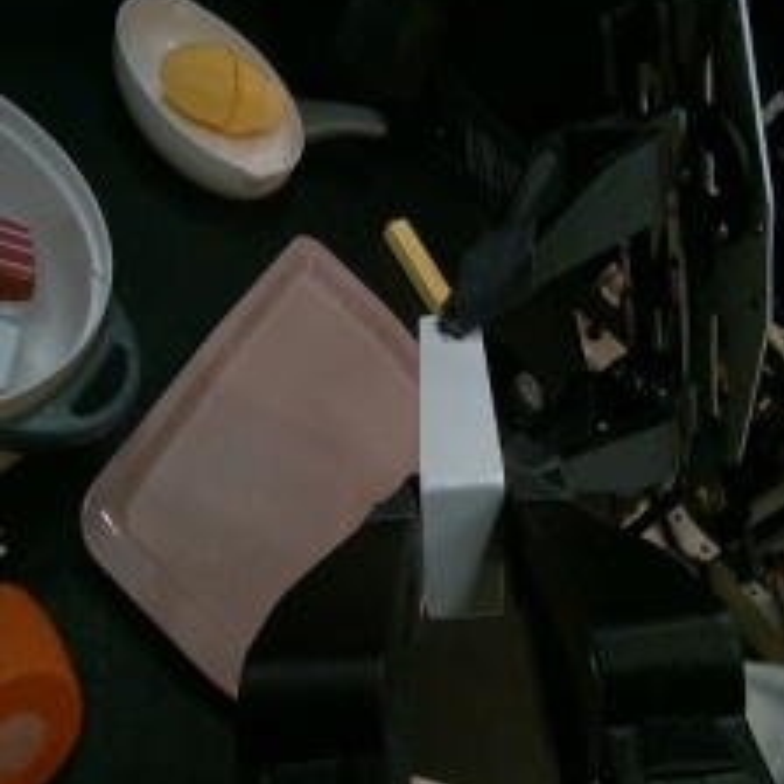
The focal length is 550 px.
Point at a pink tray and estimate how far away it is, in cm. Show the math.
Location: (295, 414)
Opposite edges: (144, 611), (386, 312)
Span in pixels = √((386 − 144)² + (611 − 312)²) = 385 px
True span ≈ 22.1 cm
Depth = focal length × true span / span in pixels = 550 × 22.1 / 385 = 31.6 cm
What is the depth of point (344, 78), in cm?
49.0
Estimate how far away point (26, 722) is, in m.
0.163
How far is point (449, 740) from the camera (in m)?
0.288
